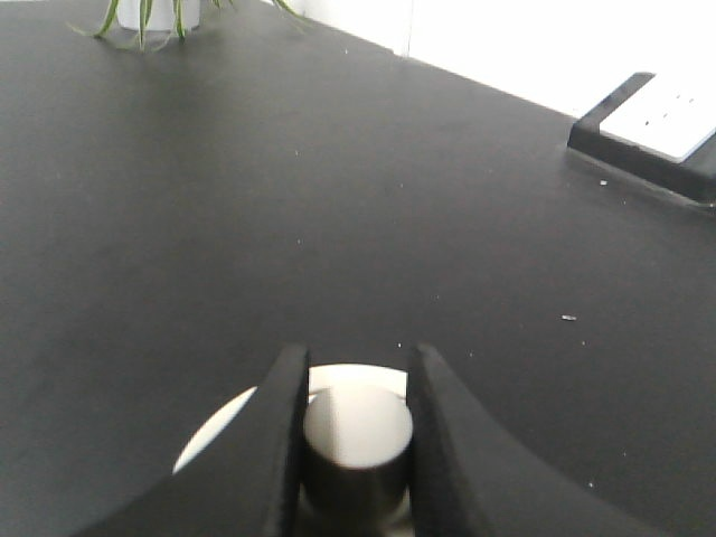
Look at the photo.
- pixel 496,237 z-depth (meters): 0.407
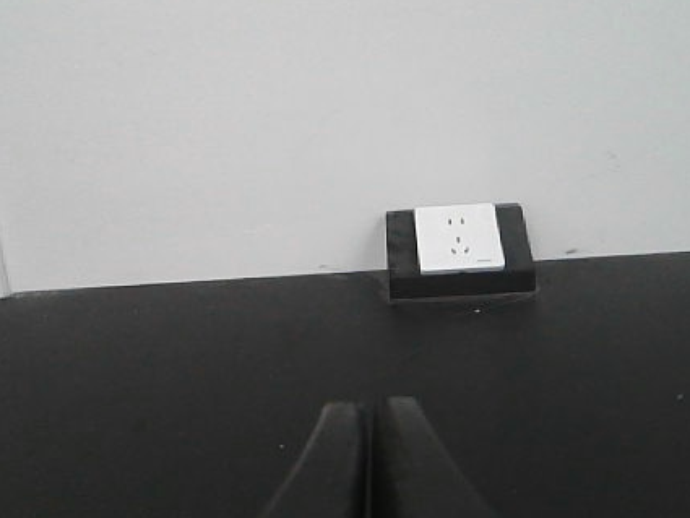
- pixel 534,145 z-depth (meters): 0.829
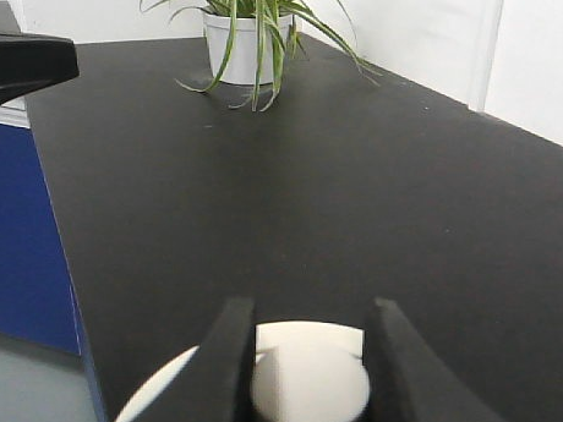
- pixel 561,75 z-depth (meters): 0.921
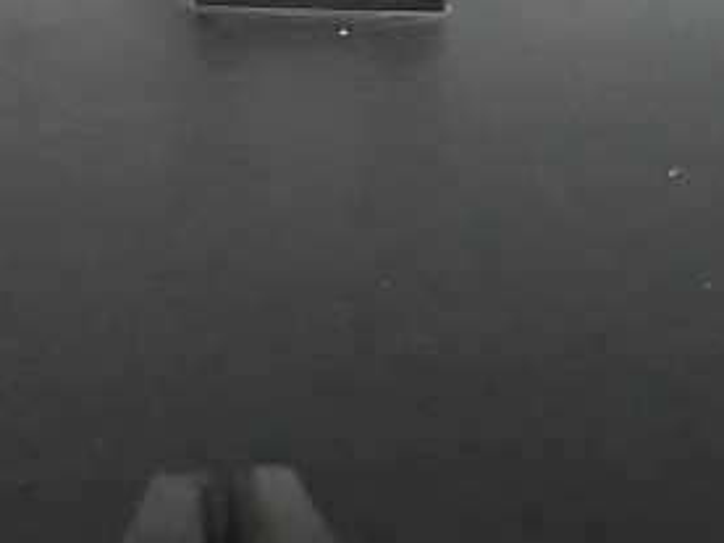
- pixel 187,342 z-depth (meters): 0.425
